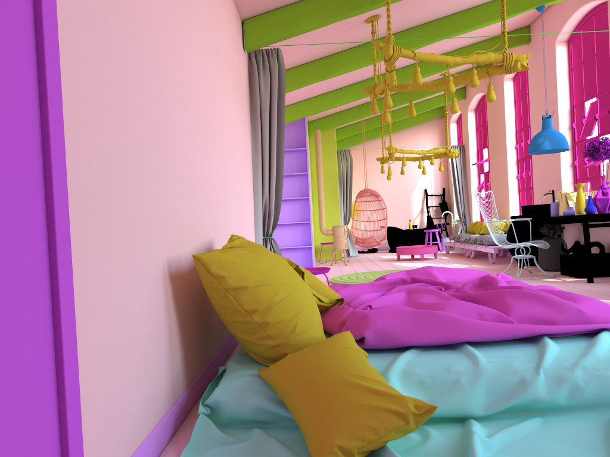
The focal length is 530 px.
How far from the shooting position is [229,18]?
4.46 m

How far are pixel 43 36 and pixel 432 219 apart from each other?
14.5 m

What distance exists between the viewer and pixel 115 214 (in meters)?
1.75

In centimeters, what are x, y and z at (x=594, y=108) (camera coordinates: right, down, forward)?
(422, -185, 771)

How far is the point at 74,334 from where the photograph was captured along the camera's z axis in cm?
141

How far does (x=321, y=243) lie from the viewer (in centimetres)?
1169

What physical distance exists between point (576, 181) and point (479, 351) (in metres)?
6.82

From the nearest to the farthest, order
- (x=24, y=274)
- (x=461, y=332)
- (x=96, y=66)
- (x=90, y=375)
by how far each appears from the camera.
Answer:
(x=24, y=274)
(x=90, y=375)
(x=96, y=66)
(x=461, y=332)

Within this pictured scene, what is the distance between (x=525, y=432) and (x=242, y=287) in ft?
4.22

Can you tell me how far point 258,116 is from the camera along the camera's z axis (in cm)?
554

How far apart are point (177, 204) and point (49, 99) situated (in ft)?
3.96

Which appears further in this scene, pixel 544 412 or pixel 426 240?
pixel 426 240

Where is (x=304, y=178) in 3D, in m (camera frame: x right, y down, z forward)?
(-0.01, -1.10, 10.34)

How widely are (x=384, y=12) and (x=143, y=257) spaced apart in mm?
5326

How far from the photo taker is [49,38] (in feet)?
4.46

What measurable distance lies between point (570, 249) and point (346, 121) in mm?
5483

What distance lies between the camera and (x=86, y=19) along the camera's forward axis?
5.27 feet

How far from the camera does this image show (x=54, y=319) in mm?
1344

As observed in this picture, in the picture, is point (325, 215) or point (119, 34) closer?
point (119, 34)

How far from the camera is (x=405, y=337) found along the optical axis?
8.22 feet

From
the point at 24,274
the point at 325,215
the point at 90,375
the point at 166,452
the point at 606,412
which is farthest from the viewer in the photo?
the point at 325,215

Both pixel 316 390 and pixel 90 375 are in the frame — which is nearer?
pixel 90 375

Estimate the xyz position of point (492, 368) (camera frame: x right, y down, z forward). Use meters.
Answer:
(0.81, 0.58, 2.27)
